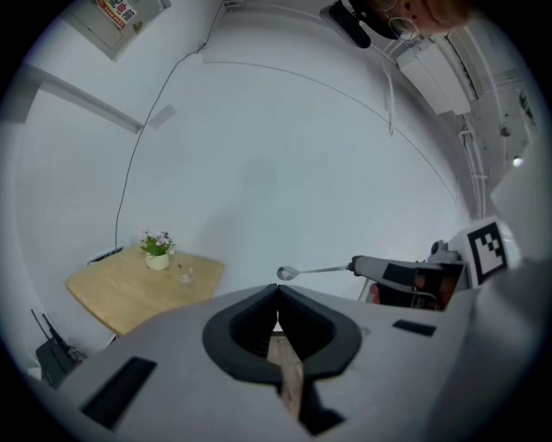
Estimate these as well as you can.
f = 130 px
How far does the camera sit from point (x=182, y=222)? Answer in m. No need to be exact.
0.73 m.

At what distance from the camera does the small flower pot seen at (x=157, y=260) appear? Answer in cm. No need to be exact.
50 cm.

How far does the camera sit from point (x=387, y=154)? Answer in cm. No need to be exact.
79 cm.

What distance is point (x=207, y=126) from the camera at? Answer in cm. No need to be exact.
67 cm.

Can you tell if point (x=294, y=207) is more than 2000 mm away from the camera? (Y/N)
N.

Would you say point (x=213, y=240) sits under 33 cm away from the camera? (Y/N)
N.

